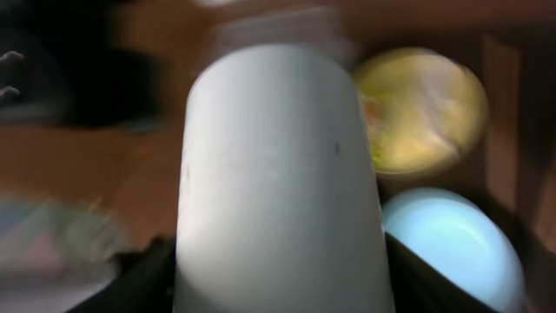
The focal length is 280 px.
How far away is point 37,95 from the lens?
0.478ft

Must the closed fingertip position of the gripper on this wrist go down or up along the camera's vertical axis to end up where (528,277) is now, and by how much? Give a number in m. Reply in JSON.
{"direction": "down", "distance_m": 0.079}

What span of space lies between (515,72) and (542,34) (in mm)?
50

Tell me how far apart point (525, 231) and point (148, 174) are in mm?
647

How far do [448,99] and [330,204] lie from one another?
0.347m

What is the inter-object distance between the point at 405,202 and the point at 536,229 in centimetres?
11.6

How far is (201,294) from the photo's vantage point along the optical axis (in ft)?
0.229

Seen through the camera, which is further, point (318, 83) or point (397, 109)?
point (397, 109)

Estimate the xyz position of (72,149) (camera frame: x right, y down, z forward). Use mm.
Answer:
(-483, -14, 665)

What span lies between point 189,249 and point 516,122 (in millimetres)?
372

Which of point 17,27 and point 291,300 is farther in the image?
point 17,27

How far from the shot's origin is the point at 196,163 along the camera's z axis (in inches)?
3.37

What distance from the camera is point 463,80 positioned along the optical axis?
34.2cm

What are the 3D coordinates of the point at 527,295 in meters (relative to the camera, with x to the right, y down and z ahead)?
(0.231, 0.128, 0.257)

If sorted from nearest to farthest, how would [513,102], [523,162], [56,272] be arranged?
1. [523,162]
2. [513,102]
3. [56,272]

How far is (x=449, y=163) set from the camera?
13.11 inches

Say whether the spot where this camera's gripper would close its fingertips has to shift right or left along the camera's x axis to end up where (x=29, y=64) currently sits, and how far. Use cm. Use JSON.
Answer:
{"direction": "left", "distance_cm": 13.1}

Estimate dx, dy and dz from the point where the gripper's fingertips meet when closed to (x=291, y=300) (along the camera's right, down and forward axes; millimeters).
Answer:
(4, -1, -29)

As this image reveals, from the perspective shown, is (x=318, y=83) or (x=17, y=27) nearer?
(x=318, y=83)

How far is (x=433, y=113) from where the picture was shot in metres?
0.358

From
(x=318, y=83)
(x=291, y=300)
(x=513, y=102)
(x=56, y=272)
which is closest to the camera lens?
(x=291, y=300)

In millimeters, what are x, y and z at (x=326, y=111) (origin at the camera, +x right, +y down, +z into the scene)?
(15, -13, 85)

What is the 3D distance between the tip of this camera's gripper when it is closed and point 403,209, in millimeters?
270

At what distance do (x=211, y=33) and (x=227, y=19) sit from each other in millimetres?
64

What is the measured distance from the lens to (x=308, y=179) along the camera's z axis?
7.5 centimetres

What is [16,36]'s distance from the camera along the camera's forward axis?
15.1 cm

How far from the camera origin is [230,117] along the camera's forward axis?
8.4 centimetres
